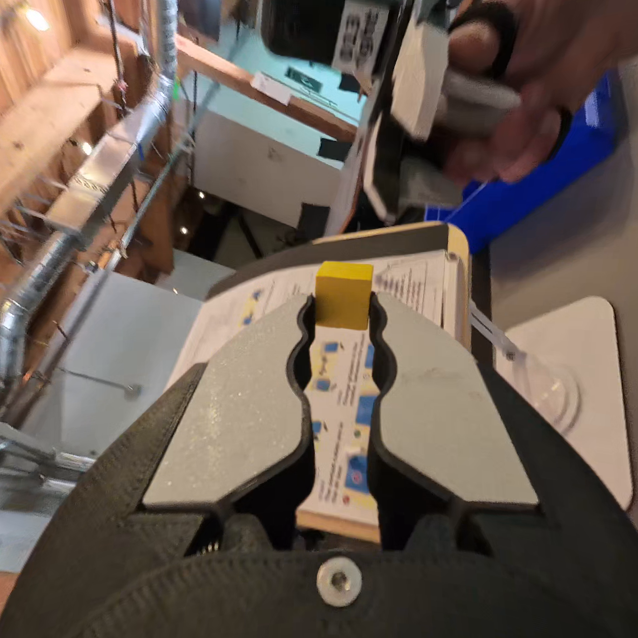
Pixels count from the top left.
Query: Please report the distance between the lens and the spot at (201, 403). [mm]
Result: 83 millimetres
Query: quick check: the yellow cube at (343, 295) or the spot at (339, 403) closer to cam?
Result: the yellow cube at (343, 295)
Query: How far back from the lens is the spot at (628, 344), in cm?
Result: 33.8 centimetres
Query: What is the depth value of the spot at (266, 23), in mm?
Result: 231 millimetres
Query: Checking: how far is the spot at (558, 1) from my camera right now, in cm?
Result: 18.0 centimetres
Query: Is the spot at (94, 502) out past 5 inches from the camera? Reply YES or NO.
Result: NO
